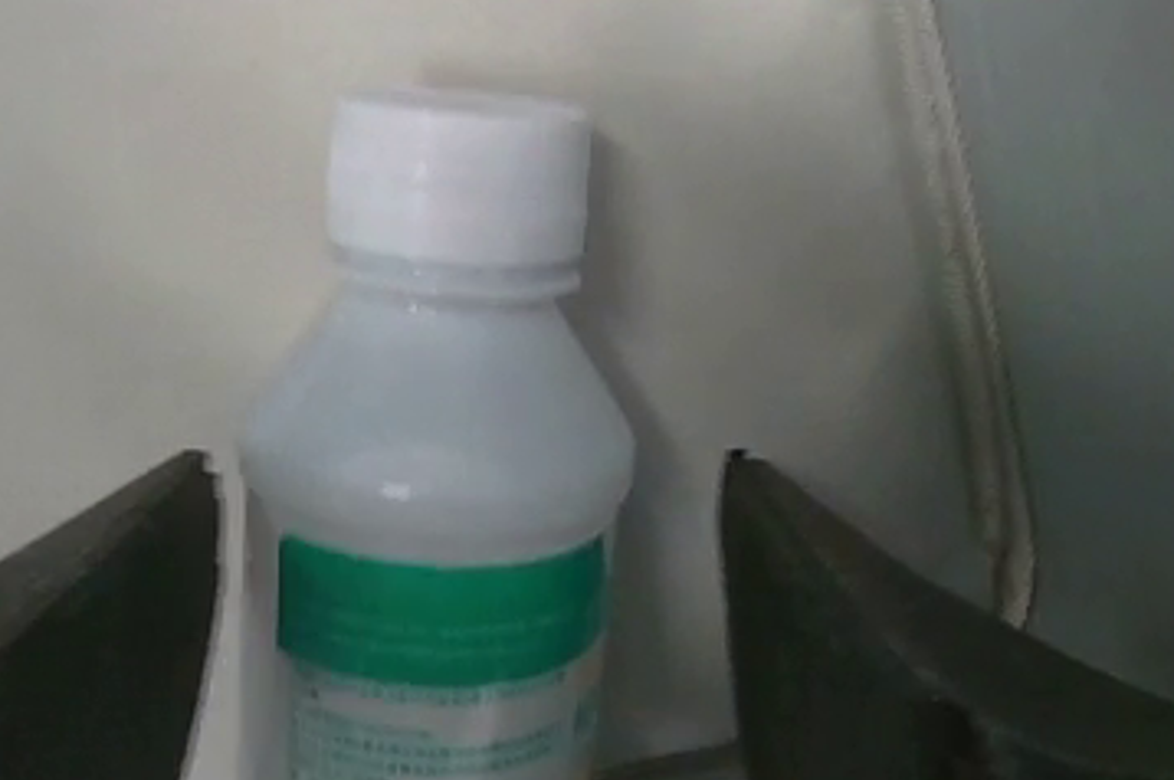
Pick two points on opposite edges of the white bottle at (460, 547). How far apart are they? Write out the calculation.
True span ~ 3.8 cm
Opposite edges: (251, 543), (605, 551)
Span in the image = sqrt((605 - 251)**2 + (551 - 543)**2) = 354 px
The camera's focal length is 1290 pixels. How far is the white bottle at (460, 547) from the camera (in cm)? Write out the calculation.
Distance from the camera = focal length * true span / span in the image = 1290 * 3.8 / 354 = 13.8 cm
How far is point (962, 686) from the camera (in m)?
0.081
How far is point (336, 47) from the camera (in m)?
0.162
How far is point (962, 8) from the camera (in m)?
0.145
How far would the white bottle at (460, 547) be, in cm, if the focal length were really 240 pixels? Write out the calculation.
Distance from the camera = focal length * true span / span in the image = 240 * 3.8 / 354 = 2.6 cm
